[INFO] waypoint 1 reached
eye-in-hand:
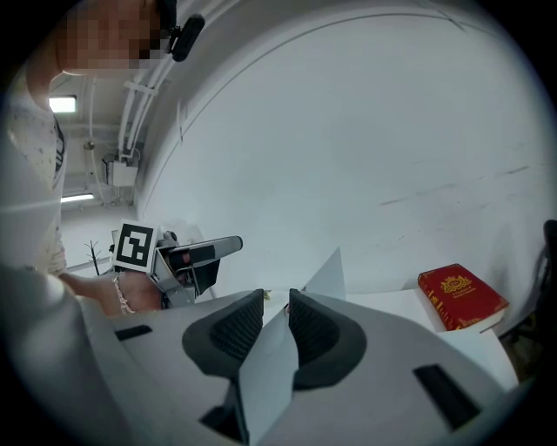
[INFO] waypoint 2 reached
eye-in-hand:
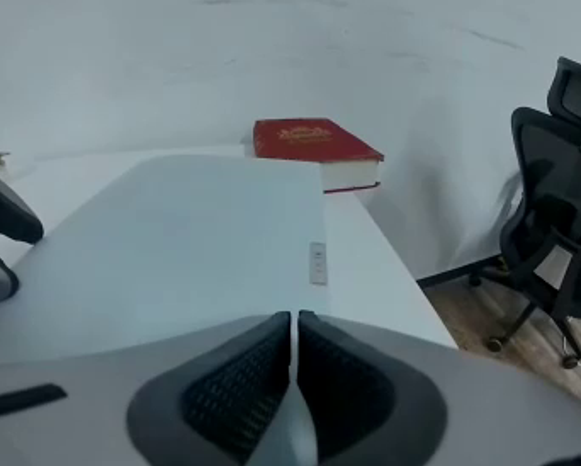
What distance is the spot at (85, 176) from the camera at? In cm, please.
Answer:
About 44.0 centimetres.
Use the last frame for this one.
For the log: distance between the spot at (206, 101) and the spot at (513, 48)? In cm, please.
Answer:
About 96.8 centimetres.
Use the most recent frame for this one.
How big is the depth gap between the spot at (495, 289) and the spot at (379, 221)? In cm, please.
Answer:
About 24.6 centimetres.
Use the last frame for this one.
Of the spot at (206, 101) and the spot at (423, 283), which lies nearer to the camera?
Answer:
The spot at (206, 101).
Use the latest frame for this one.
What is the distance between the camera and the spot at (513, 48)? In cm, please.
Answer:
About 52.3 centimetres.
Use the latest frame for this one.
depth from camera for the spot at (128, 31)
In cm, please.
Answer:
About 39.0 centimetres.
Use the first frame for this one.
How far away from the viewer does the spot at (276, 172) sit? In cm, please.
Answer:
About 56.8 centimetres.
